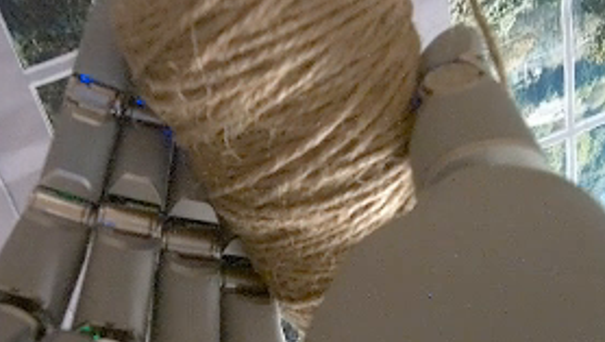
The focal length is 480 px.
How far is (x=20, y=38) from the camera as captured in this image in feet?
1.123

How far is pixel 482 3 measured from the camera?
1.494 feet

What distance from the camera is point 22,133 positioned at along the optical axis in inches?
13.91

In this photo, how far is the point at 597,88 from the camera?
516 millimetres

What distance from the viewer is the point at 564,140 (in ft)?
1.699

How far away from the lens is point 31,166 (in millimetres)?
360

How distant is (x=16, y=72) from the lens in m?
0.345

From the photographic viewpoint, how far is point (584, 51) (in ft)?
1.645

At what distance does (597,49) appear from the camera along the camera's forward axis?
50.5 centimetres
